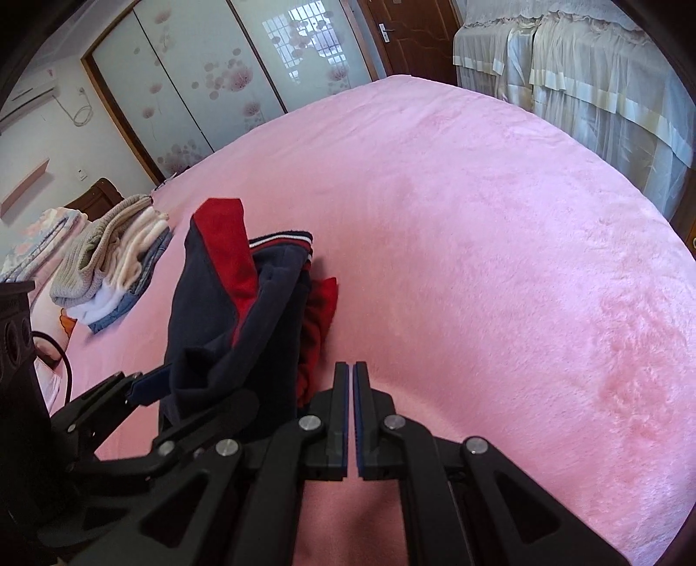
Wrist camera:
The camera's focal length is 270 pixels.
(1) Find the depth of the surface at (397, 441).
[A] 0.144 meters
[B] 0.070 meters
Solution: [B] 0.070 meters
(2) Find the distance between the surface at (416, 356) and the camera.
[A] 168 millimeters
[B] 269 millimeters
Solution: [A] 168 millimeters
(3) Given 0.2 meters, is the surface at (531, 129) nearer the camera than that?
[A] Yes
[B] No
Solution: [B] No
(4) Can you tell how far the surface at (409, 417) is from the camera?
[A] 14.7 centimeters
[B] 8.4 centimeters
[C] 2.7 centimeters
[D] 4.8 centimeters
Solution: [A] 14.7 centimeters
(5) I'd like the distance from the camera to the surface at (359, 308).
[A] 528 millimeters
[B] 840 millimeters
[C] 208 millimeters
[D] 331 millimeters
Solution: [C] 208 millimeters
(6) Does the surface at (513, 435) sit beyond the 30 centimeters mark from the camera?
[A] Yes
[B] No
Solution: [B] No
